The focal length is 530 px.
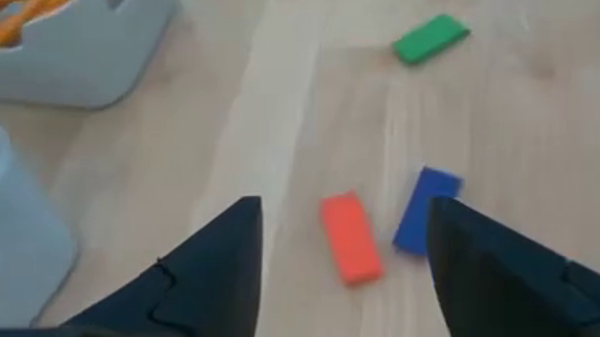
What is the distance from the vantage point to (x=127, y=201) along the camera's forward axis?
29.3cm

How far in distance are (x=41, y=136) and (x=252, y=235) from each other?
290mm

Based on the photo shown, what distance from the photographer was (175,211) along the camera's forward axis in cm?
28.5

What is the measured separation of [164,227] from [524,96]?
21.0 cm

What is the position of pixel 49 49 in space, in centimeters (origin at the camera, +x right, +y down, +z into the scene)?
(-14.1, -6.7, 29.0)

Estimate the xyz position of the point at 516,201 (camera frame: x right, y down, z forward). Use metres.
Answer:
(0.106, 0.016, 0.257)

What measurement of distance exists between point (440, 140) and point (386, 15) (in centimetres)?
10.8

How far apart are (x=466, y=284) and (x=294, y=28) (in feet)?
0.95

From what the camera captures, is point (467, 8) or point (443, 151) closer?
point (443, 151)

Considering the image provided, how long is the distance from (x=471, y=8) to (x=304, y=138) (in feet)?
0.48

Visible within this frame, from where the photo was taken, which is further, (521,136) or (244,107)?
(244,107)

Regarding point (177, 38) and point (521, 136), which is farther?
point (177, 38)

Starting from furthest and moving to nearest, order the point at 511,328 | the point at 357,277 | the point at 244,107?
the point at 244,107, the point at 357,277, the point at 511,328

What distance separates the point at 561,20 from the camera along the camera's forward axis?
0.32m

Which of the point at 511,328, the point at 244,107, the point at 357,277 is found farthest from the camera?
the point at 244,107

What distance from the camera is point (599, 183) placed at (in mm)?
255

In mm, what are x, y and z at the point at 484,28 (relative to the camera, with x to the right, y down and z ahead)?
(116, -89, 325)

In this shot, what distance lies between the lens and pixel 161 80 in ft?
1.13

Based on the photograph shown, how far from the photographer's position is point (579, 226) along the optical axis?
0.25 meters

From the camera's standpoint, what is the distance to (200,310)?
2.50 inches

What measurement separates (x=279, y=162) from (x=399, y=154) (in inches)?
2.58

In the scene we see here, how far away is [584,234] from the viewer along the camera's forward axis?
24.3 centimetres

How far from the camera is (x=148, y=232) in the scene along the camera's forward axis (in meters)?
0.28
